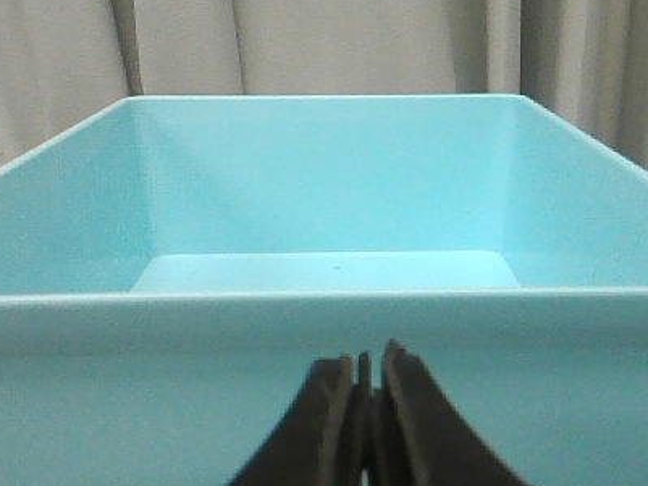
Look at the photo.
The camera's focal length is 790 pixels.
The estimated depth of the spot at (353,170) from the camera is 480 mm.
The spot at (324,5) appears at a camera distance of 645 mm.
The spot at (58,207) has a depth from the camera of 351 mm.
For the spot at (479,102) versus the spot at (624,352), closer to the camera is the spot at (624,352).
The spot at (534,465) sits 194 mm from the camera.
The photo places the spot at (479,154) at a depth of 474 mm.
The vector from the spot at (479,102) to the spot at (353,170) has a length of 85 mm.
